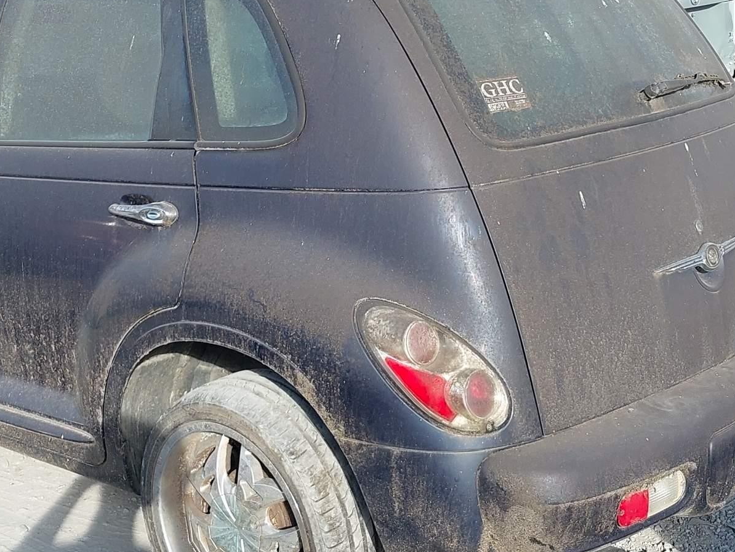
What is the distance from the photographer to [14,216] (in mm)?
3589

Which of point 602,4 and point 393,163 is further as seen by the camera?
point 602,4

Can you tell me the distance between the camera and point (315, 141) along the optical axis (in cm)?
295

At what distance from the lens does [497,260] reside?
9.04 ft

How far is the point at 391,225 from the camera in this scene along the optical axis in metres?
2.79

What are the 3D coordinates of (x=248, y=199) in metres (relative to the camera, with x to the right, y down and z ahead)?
(-0.30, -0.19, 3.05)

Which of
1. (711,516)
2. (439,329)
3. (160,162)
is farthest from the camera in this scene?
(711,516)

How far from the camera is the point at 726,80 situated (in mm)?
3669

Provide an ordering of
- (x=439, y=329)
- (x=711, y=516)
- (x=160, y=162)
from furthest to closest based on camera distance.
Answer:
(x=711, y=516)
(x=160, y=162)
(x=439, y=329)

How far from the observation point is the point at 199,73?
3.26 meters

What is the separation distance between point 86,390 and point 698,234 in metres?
1.73

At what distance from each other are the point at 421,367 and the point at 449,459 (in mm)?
213

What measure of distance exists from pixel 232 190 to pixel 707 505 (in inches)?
55.7

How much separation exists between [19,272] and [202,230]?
2.54ft

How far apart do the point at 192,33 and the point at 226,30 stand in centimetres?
12

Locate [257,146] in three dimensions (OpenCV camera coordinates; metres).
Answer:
(-0.28, -0.32, 3.07)

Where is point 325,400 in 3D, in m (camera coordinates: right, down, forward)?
(-0.10, 0.29, 2.88)

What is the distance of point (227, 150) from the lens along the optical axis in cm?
312

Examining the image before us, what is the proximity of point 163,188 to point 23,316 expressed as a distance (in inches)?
28.6

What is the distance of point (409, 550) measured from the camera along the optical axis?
2.88m

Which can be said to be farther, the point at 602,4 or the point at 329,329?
the point at 602,4

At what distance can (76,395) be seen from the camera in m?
3.57
